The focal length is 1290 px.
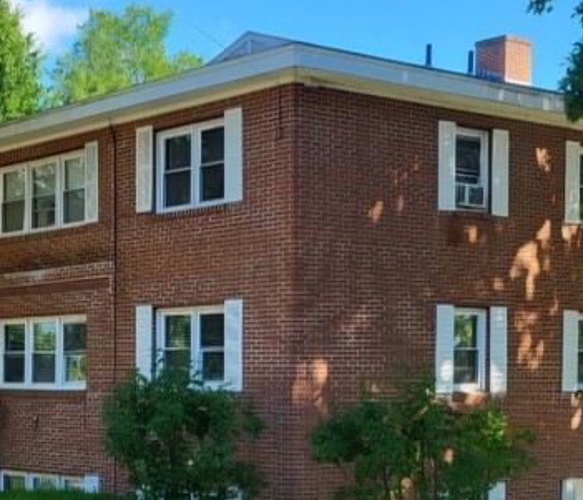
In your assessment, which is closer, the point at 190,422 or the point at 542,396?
the point at 190,422

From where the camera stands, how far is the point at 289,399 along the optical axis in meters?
16.6

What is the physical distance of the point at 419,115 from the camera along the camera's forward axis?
17948mm

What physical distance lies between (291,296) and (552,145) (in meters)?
5.57

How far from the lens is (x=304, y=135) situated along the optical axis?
54.6ft

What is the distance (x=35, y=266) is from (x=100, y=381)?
101 inches

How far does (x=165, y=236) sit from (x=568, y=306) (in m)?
6.32

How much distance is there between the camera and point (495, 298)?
19.1 metres

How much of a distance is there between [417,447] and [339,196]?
133 inches

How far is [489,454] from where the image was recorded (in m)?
16.0

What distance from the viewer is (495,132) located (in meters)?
19.0

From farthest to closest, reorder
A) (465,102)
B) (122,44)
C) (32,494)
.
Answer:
1. (122,44)
2. (465,102)
3. (32,494)

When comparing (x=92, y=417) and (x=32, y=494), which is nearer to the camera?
(x=32, y=494)

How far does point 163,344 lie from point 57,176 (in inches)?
142

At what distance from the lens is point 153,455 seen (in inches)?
634

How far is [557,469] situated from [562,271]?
116 inches

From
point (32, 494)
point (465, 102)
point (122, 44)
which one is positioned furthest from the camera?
point (122, 44)

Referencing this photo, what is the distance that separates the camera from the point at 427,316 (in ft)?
59.4

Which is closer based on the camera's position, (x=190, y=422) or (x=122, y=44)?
(x=190, y=422)

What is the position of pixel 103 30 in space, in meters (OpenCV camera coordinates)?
(-7.64, -8.93, 51.98)

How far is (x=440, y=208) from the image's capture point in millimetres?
18284

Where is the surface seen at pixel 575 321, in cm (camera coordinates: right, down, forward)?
(428, 106, 2019)

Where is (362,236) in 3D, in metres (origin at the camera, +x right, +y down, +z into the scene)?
(0.94, -0.18, 17.32)
